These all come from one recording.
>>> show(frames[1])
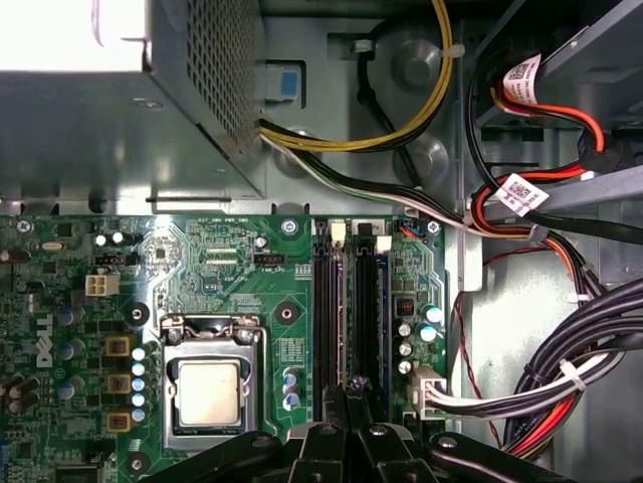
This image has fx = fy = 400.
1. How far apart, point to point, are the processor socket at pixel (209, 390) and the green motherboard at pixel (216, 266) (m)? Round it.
0.06 m
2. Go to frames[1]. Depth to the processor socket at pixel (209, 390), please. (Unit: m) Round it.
0.19 m
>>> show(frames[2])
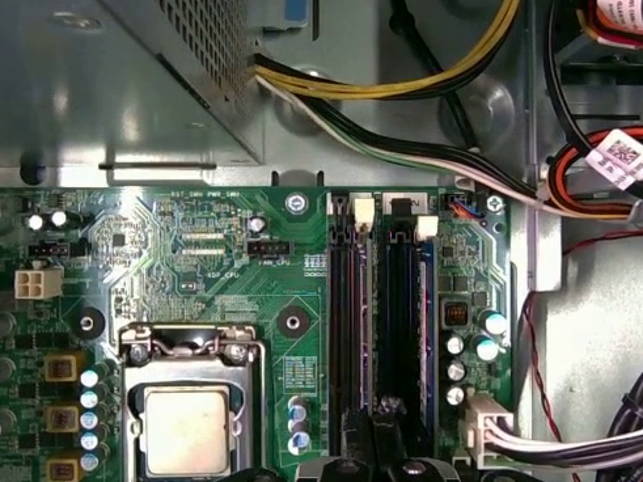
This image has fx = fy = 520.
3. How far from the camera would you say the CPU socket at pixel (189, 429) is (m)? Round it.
0.19 m
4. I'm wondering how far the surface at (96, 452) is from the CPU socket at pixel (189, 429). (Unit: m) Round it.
0.04 m
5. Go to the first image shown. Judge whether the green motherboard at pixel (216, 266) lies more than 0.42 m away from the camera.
no
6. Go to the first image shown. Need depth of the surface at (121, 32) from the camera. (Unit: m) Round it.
0.06 m
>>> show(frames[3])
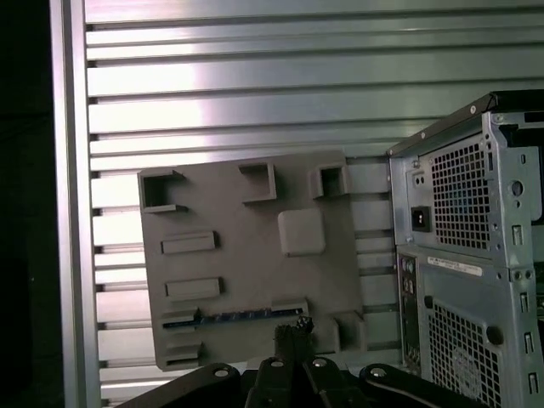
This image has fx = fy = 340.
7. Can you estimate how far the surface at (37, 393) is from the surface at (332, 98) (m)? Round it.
1.35 m
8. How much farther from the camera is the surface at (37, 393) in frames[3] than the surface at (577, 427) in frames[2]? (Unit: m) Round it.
0.91 m
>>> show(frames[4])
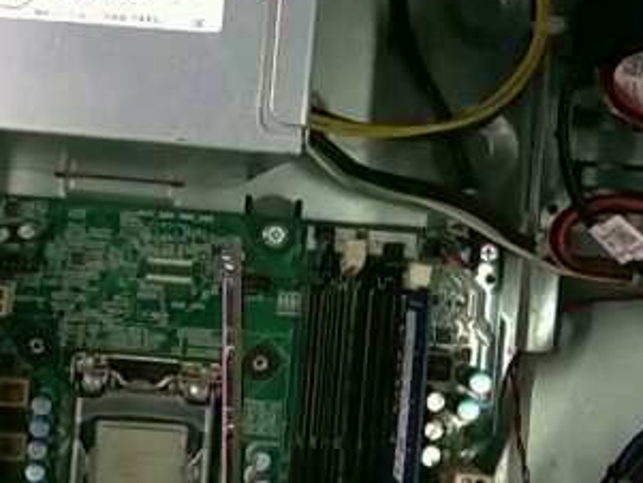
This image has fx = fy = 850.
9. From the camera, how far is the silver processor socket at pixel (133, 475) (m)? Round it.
0.28 m
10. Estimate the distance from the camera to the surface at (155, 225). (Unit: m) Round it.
0.28 m
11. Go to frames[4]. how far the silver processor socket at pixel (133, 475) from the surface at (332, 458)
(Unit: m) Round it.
0.07 m
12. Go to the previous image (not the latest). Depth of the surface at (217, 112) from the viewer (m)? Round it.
0.36 m
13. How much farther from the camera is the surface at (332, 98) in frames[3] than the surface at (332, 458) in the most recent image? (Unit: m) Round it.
0.07 m
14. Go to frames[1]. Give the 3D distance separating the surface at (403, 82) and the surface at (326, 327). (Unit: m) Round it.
0.14 m
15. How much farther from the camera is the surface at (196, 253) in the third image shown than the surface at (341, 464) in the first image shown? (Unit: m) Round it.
0.26 m
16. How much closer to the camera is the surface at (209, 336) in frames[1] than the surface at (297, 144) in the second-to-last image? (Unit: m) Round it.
0.16 m
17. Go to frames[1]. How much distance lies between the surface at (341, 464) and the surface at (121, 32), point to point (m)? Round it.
0.09 m
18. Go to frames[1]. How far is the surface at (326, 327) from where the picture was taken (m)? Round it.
0.20 m
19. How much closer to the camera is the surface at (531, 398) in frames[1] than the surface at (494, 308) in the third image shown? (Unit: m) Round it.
0.05 m
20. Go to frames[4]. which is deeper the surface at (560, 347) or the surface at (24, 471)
the surface at (560, 347)
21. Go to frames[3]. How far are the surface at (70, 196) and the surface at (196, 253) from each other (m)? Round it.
0.15 m
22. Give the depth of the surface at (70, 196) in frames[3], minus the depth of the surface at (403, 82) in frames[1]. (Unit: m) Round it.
0.14 m
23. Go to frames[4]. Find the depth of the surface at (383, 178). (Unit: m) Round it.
0.29 m
